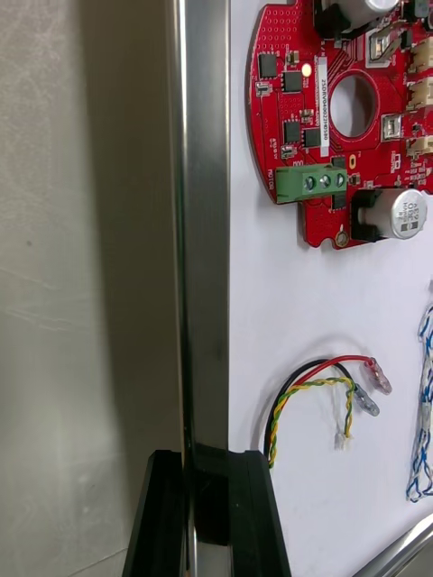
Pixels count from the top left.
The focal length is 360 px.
Prompt: I'd like the distance from the camera to the worktop @ x=262, y=297.
Response: 130 mm

Prompt: I'd like the distance from the camera to the circuit board @ x=334, y=117.
Response: 122 mm

Prompt: I'd like the distance from the camera to pixel x=393, y=105.
Response: 125 mm

Prompt: I'd like the distance from the camera to pixel x=146, y=450.
Response: 120 mm

